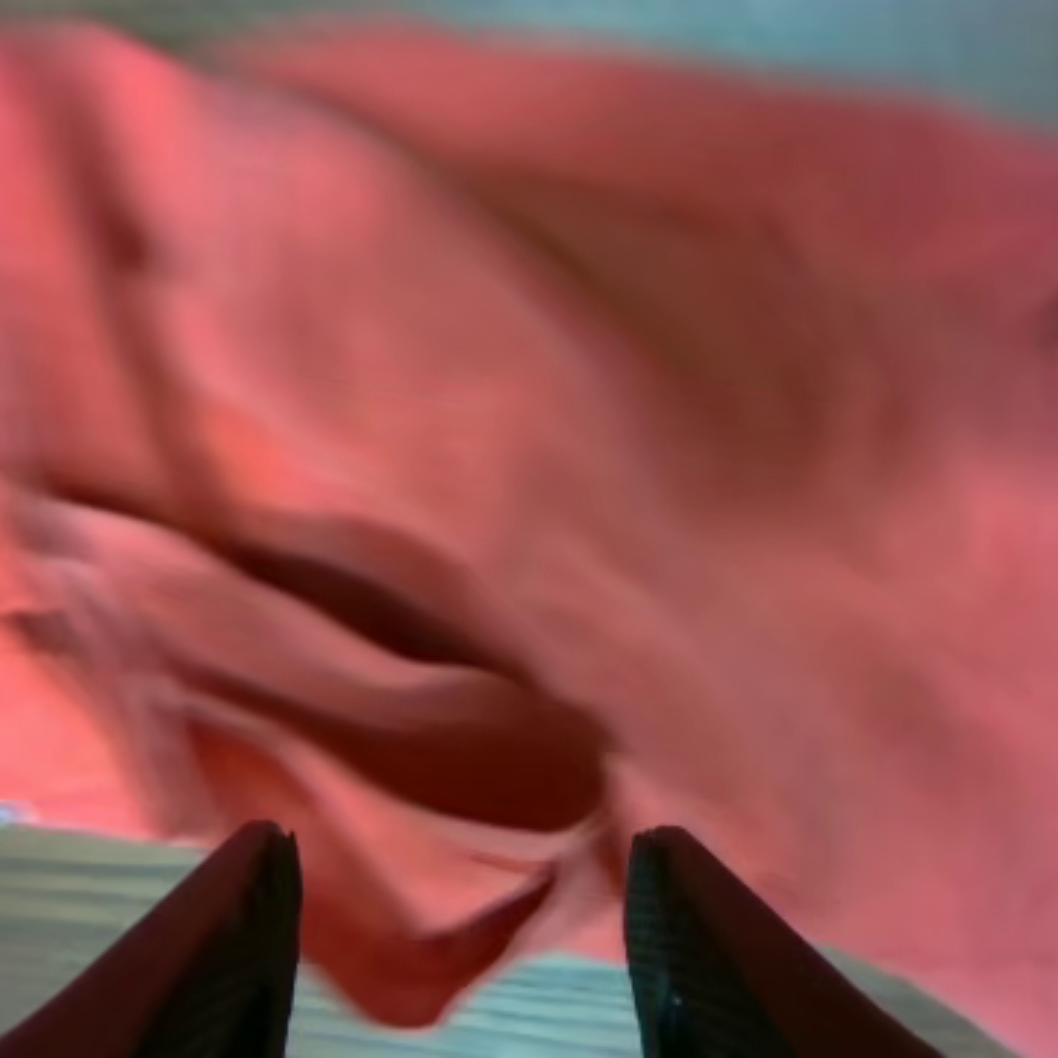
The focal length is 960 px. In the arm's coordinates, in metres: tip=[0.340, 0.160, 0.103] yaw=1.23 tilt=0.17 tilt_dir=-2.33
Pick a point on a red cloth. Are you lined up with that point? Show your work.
Red cloth: at (595, 445)
Going straight down, the gripper lands at: (541, 518)
Gap right in the image ≈ 0.010 m
Gap up in the image ≈ 0.015 m
Image right, in the arm's axes = (cos(yaw), sin(yaw)) = (cos(1.23), sin(1.23)) = (0.334, 0.942)
Image up, in the arm's axes = (-sin(yaw), cos(yaw)) = (-0.942, 0.334)
Move = gap right * image right + gap up * image up = 0.010 * (0.334, 0.942) + 0.015 * (-0.942, 0.334) = (-0.011, 0.014) m
Goal = tip + move = (0.340, 0.160) + (-0.011, 0.014) = (0.329, 0.174) m
Length of the move = sqrt((-0.011)^2 + 0.014^2) = 0.018 m
Lined up (within 0.02 m)? 0.018 < 0.02, so yes
